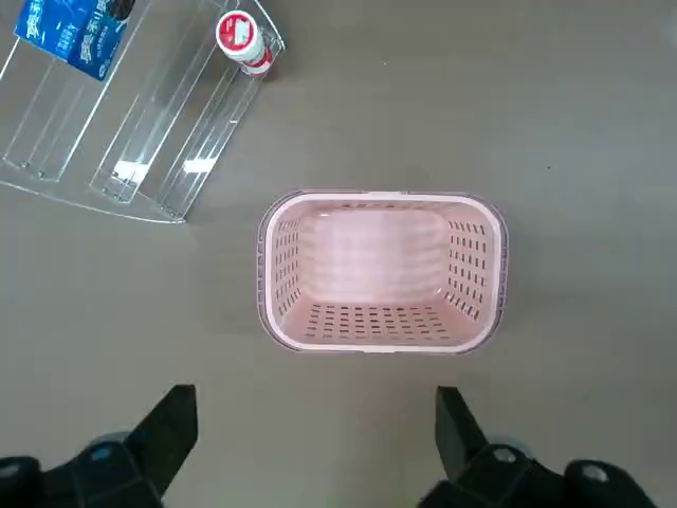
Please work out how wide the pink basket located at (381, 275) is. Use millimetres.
199 millimetres
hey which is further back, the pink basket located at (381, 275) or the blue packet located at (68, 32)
the pink basket
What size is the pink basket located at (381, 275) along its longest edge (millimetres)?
301 millimetres
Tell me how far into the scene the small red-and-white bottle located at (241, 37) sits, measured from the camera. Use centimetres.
51.1 centimetres
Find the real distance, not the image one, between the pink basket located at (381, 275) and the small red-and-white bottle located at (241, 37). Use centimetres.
39.1 centimetres
